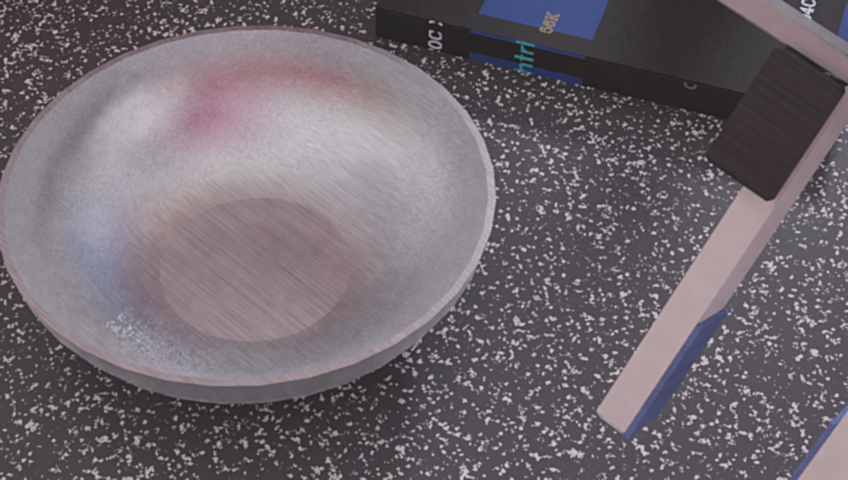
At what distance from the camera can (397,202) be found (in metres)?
0.699

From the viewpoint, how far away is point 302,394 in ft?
1.972

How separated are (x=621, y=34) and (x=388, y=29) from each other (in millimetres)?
110

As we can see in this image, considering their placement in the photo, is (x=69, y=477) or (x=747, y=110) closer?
(x=747, y=110)

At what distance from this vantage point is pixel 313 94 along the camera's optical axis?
72.2cm

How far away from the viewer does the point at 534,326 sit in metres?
0.670

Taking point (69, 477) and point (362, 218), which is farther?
point (362, 218)

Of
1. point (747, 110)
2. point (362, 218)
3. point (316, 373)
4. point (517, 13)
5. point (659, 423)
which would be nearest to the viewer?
point (747, 110)

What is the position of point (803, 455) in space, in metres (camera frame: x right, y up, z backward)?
(0.145, -0.083, -0.629)

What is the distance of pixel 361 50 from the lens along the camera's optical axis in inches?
27.82

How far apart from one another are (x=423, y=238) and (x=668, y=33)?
171 mm

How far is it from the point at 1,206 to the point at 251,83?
0.134m

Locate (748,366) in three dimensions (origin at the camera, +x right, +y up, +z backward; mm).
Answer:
(130, -51, -657)

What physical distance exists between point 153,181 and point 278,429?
137 mm

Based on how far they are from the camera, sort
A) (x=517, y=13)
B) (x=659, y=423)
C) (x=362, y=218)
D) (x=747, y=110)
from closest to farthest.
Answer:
(x=747, y=110) → (x=659, y=423) → (x=362, y=218) → (x=517, y=13)

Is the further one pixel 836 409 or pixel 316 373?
pixel 836 409

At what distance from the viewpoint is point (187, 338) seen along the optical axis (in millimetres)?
657

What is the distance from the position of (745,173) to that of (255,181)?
0.362m

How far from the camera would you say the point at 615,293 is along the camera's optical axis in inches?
26.85

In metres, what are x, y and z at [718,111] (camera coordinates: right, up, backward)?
(0.135, 0.059, -0.750)

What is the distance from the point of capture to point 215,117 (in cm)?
72.2

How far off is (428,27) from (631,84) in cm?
9.9

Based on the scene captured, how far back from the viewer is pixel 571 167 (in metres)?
0.731
